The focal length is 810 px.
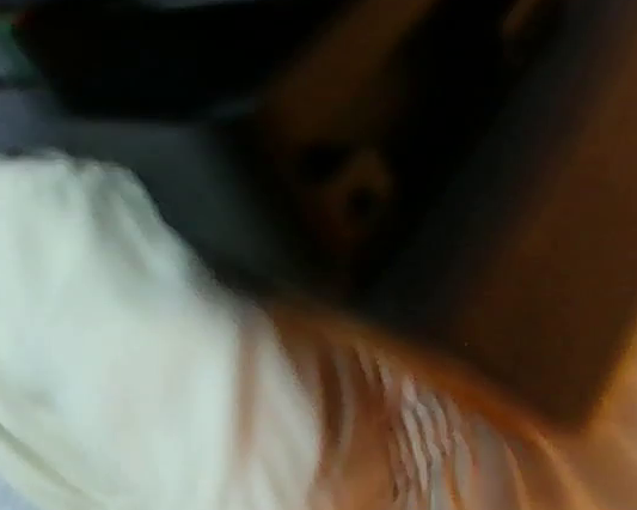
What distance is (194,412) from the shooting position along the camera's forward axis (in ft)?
0.236

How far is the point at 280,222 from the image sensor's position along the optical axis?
0.200ft

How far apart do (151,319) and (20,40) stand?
0.092ft

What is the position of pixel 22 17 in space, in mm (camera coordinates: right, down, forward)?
(-25, -20, 64)

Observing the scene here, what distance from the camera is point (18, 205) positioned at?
0.078 meters

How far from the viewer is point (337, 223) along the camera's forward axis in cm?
6.3

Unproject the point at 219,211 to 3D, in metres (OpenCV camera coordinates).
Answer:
(-0.008, -0.003, 0.062)

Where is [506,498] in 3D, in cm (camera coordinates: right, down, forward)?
(3.7, 4.7, 14.7)

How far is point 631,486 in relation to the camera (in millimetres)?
171

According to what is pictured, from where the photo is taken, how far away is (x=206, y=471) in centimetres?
7.1

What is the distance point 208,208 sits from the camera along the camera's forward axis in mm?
63

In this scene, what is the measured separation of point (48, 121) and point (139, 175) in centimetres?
1.1

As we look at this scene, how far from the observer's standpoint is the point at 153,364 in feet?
0.240

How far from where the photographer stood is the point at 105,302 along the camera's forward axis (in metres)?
0.075
